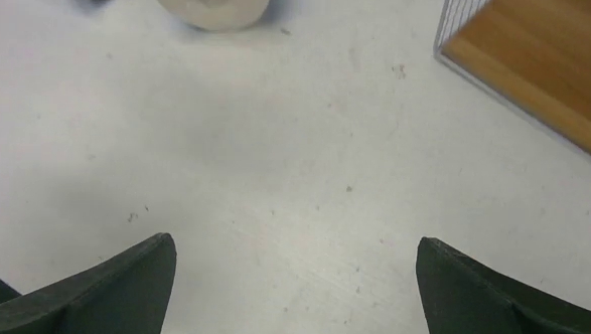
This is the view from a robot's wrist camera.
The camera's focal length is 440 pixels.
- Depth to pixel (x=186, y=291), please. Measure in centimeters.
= 36.6
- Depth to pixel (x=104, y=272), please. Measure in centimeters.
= 10.5
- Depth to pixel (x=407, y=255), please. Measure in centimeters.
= 34.9
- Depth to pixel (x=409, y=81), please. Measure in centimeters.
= 41.1
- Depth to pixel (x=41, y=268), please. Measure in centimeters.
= 39.7
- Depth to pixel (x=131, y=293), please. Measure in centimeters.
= 11.0
